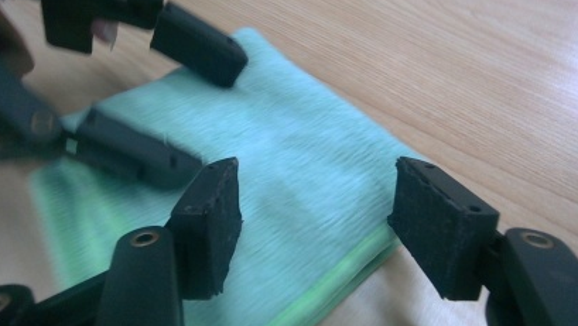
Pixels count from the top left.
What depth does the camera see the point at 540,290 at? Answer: Roughly 4.9 centimetres.
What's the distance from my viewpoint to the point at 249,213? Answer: Roughly 9.8 centimetres.
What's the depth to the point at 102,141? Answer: Roughly 9.4 centimetres.
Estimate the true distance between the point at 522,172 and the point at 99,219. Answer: Roughly 16.3 centimetres.
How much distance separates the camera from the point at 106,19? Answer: Roughly 12.8 centimetres.
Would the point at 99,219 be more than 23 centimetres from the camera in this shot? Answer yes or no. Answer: No.
